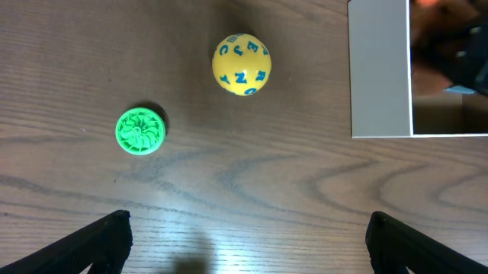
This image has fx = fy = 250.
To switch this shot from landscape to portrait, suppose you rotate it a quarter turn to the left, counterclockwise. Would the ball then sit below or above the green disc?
above
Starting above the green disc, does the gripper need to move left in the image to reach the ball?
no
